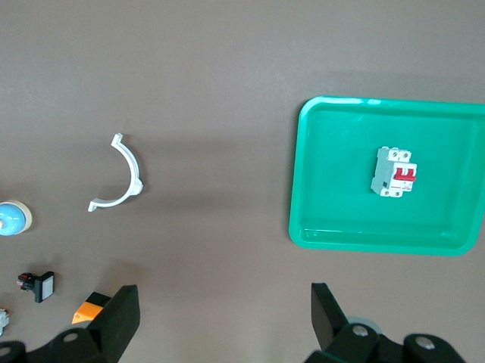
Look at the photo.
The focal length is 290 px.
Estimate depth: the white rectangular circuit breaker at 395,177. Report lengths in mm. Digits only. 444
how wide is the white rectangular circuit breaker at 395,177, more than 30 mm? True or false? True
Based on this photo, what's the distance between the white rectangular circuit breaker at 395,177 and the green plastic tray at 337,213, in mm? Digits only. 126
